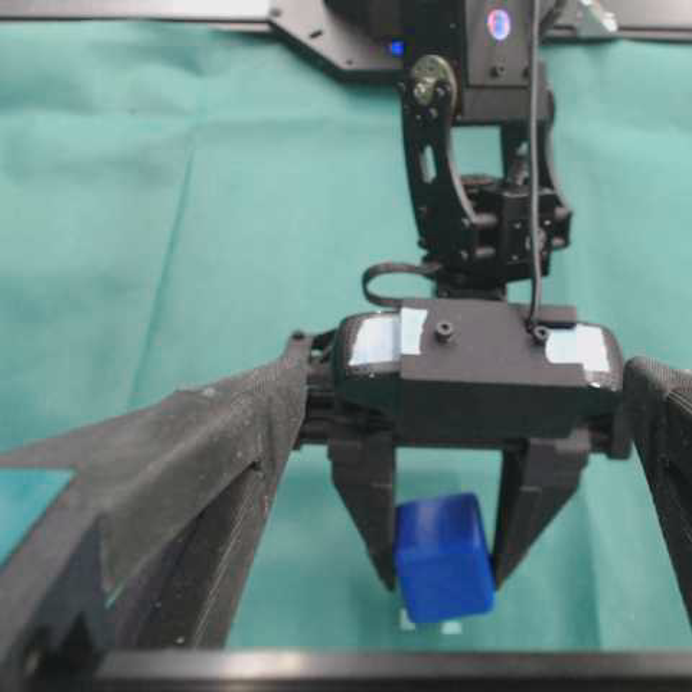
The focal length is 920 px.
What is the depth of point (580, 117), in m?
0.632
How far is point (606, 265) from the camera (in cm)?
55.4
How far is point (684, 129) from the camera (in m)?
0.630
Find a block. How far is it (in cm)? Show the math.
Location: (444, 557)
Edges: (432, 498), (451, 621)
Span in the image = √((451 − 432)² + (621 − 498)²) = 124 px
True span ≈ 5.1 cm
Distance = focal length × true span ÷ span in the image = 920 × 5.1 ÷ 124 = 37.8 cm
